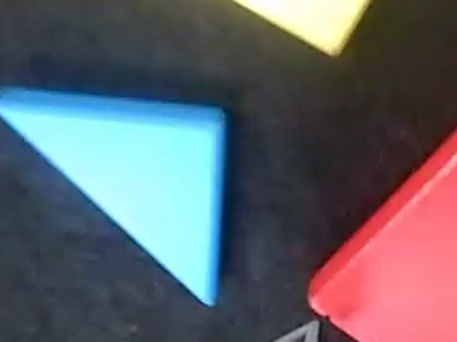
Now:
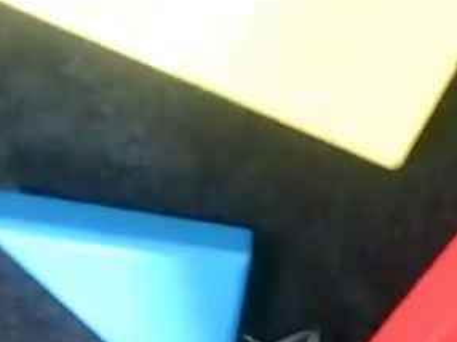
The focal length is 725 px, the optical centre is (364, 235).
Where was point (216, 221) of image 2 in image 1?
[185, 107]
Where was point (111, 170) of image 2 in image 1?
[99, 48]
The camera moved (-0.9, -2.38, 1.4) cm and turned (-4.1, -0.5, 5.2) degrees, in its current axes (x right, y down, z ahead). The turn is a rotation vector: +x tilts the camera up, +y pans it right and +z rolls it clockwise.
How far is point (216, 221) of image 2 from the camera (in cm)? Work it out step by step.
Same point in image 1: (185, 107)
Lens distortion: small
Corrected for the turn = (185, 107) rotated by (4.1, 0.5, -5.2) degrees = (176, 70)
Disparity in y = 70 - 221 = -151 px
Pixels from centre = 70 - 235 = -165 px
Depth = (focal length · move down - pixels from centre · move ahead) / disparity = (725 · (-2.38) - (-165) · 1.4) / (-151) = (-1725.5 - (-231)) / (-151) = -1494.5 / (-151) = 9.9 cm
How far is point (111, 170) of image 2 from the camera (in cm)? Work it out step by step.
Same point in image 1: (99, 48)
Lens distortion: small
Corrected for the turn = (99, 48) rotated by (4.1, 0.5, -5.2) degrees = (82, 18)
Disparity in y = 18 - 170 = -152 px
Pixels from centre = 18 - 235 = -217 px
Depth = (focal length · move down - pixels from centre · move ahead) / disparity = (725 · (-2.38) - (-217) · 1.4) / (-152) = (-1725.5 - (-303.8)) / (-152) = -1421.7 / (-152) = 9.4 cm
